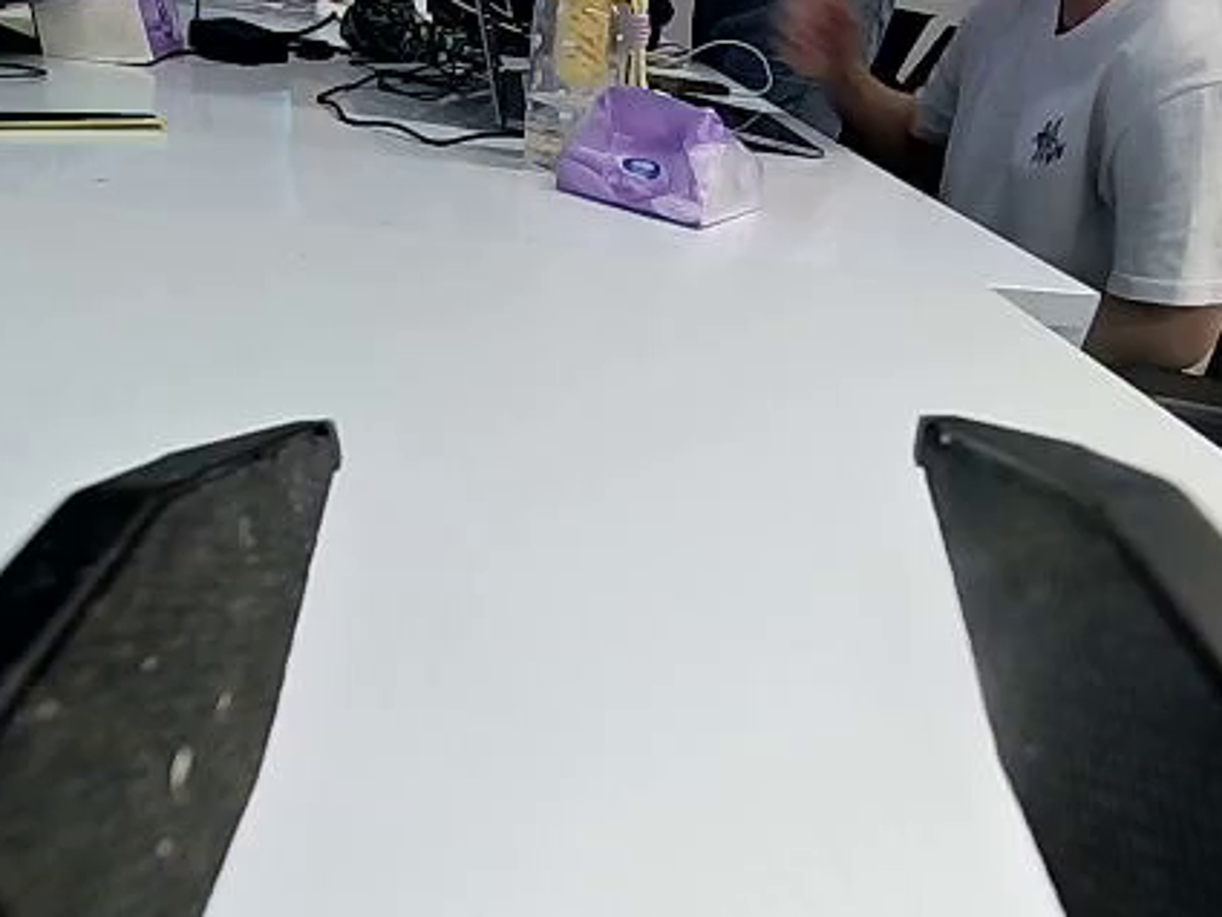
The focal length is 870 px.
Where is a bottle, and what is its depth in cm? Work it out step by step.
Position in the image: (580, 50)
Opposite edges: (535, 26), (624, 38)
Span in pixels = √((624 - 535)² + (38 - 26)²) = 90 px
Physical span ≈ 6.5 cm
Distance = focal length · physical span / span in pixels = 870 · 6.5 / 90 = 62.8 cm
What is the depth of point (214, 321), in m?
0.349
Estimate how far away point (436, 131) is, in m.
0.725
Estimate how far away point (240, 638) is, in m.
0.079
